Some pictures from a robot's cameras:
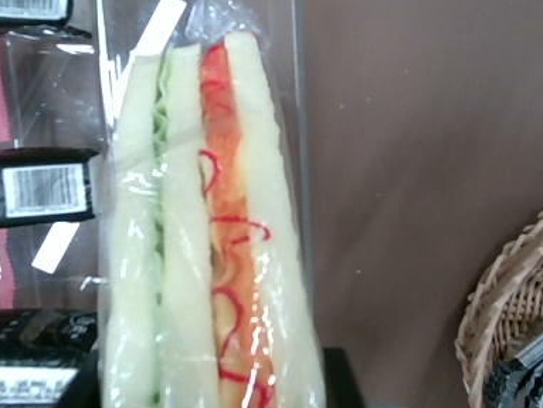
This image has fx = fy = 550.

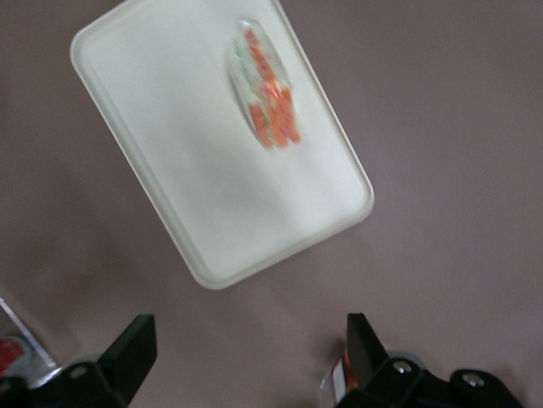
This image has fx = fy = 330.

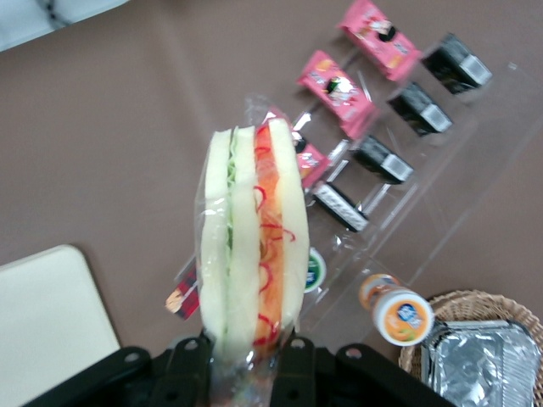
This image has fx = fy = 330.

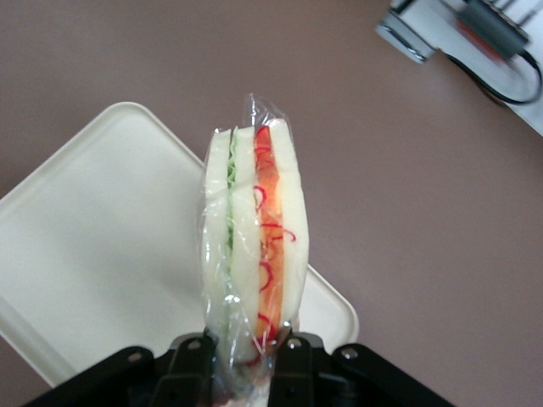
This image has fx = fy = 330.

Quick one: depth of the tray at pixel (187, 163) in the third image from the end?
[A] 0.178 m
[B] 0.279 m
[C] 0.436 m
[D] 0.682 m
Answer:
[C]
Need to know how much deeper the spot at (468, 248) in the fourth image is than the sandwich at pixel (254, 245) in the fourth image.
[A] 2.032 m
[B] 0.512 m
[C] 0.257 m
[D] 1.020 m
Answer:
[C]
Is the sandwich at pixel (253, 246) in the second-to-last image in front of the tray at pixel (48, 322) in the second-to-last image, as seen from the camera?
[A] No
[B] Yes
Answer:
[B]
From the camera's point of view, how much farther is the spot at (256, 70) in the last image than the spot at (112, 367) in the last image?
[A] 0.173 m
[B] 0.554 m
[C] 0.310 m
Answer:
[C]
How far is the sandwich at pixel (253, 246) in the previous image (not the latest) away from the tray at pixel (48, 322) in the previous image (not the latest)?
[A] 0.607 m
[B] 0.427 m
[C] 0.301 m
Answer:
[A]
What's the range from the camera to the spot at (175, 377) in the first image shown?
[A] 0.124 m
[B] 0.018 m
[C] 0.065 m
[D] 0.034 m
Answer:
[A]
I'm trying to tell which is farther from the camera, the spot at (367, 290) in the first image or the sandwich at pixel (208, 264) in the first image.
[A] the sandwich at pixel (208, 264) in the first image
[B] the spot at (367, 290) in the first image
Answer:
[B]
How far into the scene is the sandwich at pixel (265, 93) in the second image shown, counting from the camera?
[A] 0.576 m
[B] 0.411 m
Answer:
[B]
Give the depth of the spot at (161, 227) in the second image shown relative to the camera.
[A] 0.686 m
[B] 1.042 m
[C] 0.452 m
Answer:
[C]
